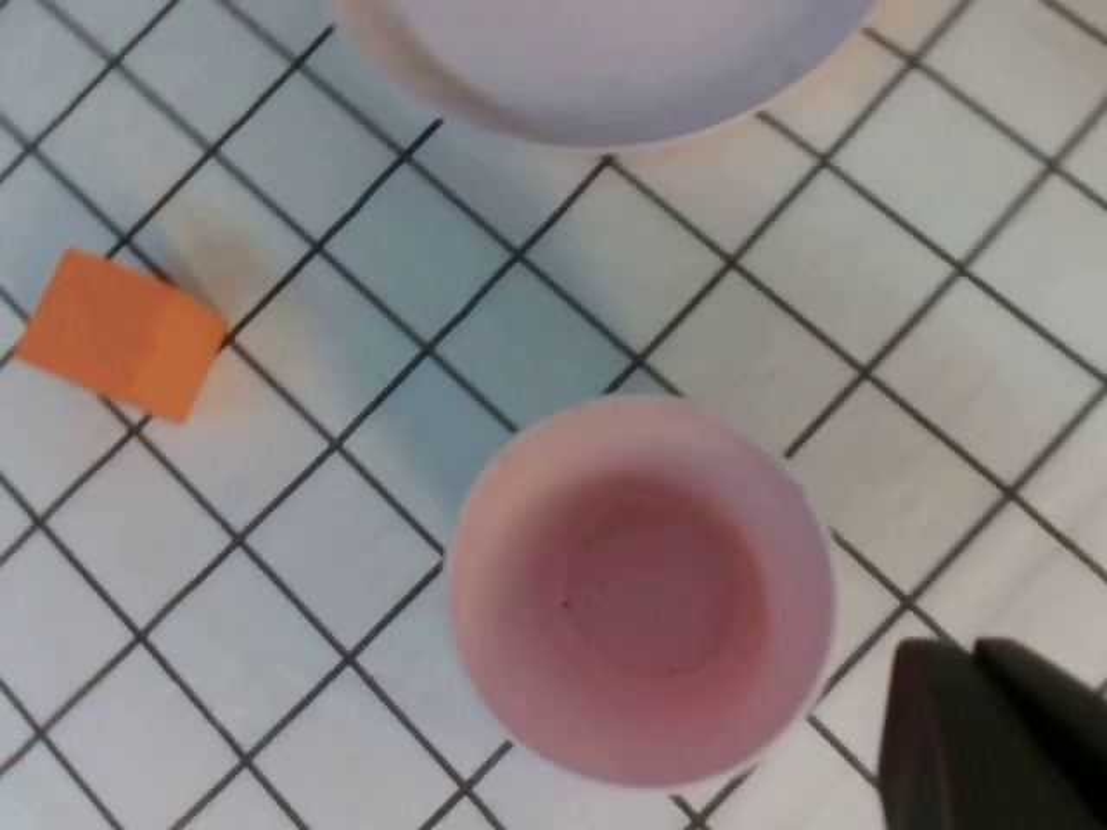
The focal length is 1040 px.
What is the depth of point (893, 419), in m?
0.31
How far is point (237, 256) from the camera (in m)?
0.36
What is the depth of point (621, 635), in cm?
31.1
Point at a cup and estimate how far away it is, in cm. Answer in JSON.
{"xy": [640, 557], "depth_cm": 31.3}
